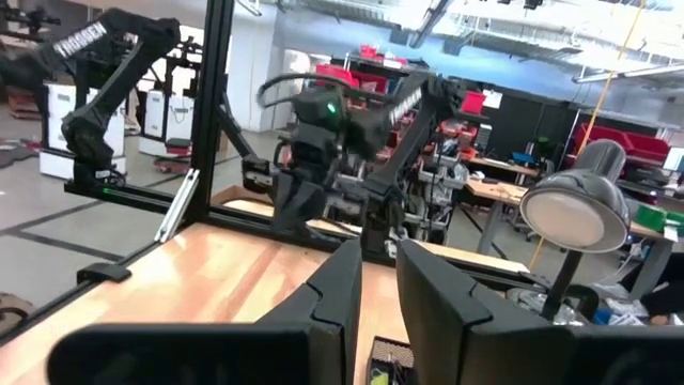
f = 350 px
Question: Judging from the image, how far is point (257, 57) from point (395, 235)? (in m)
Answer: 4.68

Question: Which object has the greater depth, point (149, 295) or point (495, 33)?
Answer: point (495, 33)

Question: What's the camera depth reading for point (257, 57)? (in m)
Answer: 4.73

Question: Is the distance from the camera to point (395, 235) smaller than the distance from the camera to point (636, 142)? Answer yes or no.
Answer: Yes.

